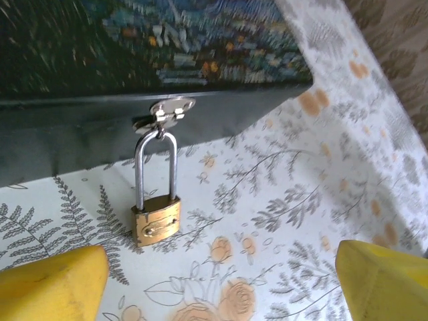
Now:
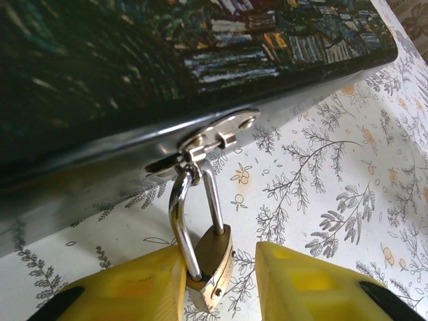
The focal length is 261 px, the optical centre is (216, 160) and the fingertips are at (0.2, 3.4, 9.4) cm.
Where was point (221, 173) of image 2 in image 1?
[192, 156]
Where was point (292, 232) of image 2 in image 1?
[242, 207]
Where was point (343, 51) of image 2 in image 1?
[259, 77]
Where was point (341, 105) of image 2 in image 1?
[304, 123]
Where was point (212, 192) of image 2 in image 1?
[173, 157]
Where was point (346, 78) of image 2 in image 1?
[261, 94]
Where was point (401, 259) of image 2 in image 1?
[336, 248]
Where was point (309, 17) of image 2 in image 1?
[240, 55]
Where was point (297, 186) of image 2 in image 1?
[253, 176]
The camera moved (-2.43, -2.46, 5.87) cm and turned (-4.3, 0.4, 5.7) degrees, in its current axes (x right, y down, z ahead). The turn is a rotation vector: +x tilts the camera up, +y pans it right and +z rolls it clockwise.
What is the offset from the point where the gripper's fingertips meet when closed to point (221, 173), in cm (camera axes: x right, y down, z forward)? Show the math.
In image 1: (192, 156)
Lens distortion: small
Corrected for the turn = (192, 156) rotated by (4.3, -0.4, -5.7) degrees = (189, 139)
Parallax in y = 139 − 173 = -34 px
Pixels from centre = 139 − 160 = -21 px
Depth = (focal length × move down − pixels from centre × move ahead) / parallax = (261 × (-2.46) − (-21) × 5.87) / (-34) = (-642.06 − (-123.27)) / (-34) = -518.79 / (-34) = 15.3 cm
Right of the camera = (x − centre x) × depth / focal length = (221 − 216) × 15.3 / 261 = 0.3 cm
Down from the camera = (y − centre y) × depth / focal length = (173 − 160) × 15.3 / 261 = 0.8 cm
From the fingertips = (right, down, depth) − fingertips = (0.3, 0.8, 15.3) − (0.2, 3.4, 9.4) = (0.1, -2.6, 5.9) cm
Is that point where the fingertips would close? no
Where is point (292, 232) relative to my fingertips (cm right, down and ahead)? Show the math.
In image 1: (242, 207)
Lens distortion: small
Corrected for the turn = (242, 207) rotated by (4.3, -0.4, -5.7) degrees = (243, 184)
Parallax in x = 243 − 292 = -49 px
Pixels from centre = 243 − 216 = 27 px
Depth = (focal length × move right − pixels from centre × move ahead) / parallax = (261 × (-2.43) − 27 × 5.87) / (-49) = (-634.23 − 158.49) / (-49) = -792.72 / (-49) = 16.2 cm
Right of the camera = (x − centre x) × depth / focal length = (292 − 216) × 16.2 / 261 = 4.7 cm
Down from the camera = (y − centre y) × depth / focal length = (232 − 160) × 16.2 / 261 = 4.5 cm
From the fingertips = (right, down, depth) − fingertips = (4.7, 4.5, 16.2) − (0.2, 3.4, 9.4) = (4.5, 1.1, 6.8) cm
Is that point where the fingertips would close? no
